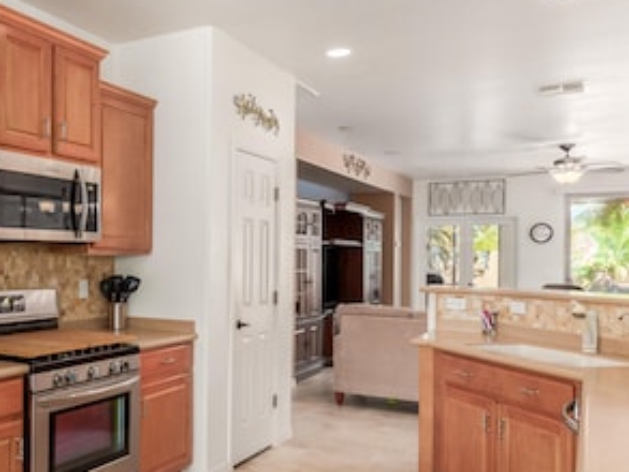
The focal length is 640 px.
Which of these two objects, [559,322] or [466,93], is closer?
[559,322]

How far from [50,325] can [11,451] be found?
1063mm

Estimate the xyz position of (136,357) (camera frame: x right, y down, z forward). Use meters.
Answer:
(-0.91, 0.62, 3.13)

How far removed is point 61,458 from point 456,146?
263 inches

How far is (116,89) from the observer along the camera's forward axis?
356 centimetres

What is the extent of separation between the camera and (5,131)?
275 centimetres

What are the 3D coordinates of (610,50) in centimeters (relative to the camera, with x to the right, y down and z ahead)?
(187, -121, 476)

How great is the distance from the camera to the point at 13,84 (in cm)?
281

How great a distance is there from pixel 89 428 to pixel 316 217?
214 inches

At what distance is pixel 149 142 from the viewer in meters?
3.89

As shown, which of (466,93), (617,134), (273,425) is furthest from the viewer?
(617,134)

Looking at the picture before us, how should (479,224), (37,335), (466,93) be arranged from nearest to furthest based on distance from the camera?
(37,335) → (466,93) → (479,224)

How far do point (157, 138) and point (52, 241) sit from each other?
1163 mm

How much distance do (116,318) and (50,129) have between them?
4.05ft

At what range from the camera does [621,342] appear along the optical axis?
3483mm

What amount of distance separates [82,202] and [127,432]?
1.21 meters

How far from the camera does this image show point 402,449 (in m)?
4.78

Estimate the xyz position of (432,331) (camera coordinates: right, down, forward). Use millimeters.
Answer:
(714, 620, 4345)

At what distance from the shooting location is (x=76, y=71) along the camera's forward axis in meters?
3.21

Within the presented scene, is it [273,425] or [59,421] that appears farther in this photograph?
[273,425]

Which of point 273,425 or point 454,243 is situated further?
point 454,243

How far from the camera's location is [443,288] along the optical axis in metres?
4.59

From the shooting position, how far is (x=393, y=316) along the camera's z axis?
5.92 m
